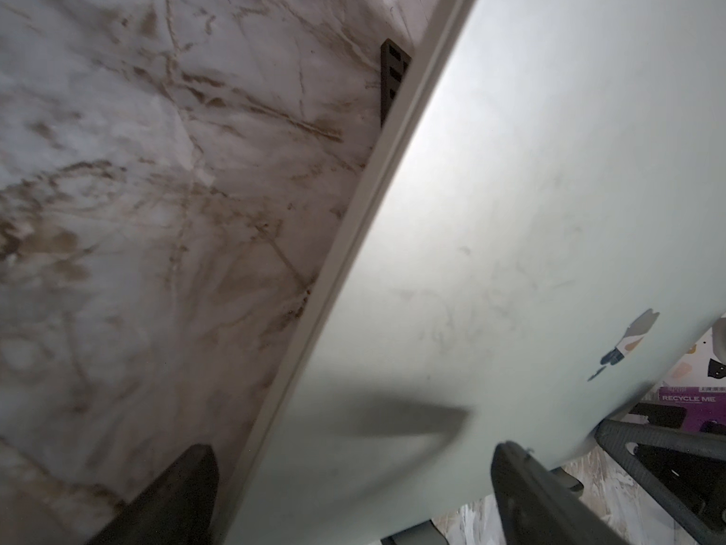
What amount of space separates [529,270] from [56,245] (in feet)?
0.442

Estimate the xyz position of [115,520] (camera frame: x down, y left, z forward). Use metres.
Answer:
(0.046, 0.050, 0.061)

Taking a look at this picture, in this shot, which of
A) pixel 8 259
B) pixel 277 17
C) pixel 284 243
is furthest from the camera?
pixel 277 17

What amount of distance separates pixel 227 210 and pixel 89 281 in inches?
1.98

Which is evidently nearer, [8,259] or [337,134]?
[8,259]

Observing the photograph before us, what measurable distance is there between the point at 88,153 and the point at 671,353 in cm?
33.3

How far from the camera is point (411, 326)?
7.3 centimetres

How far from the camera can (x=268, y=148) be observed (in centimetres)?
14.6

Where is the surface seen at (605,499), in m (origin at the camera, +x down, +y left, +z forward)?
(0.203, -0.231, 0.301)

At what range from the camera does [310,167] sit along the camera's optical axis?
0.159 m

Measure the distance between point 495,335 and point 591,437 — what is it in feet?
0.732

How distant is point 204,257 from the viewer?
0.390 feet

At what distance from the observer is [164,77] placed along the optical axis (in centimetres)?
12.3

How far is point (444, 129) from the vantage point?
0.050 metres

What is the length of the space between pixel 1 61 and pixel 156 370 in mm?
98

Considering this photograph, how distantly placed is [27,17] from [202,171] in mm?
62

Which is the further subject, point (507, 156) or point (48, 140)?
point (48, 140)

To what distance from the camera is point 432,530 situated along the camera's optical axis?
0.144m

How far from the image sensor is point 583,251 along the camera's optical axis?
0.295 ft

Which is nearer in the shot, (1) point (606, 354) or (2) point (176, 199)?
(2) point (176, 199)

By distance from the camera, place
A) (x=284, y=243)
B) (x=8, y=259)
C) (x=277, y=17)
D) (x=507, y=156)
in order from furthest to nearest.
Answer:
(x=277, y=17) > (x=284, y=243) > (x=8, y=259) > (x=507, y=156)

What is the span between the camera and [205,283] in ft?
0.385

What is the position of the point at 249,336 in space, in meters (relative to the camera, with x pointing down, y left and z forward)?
(0.024, 0.045, 0.124)
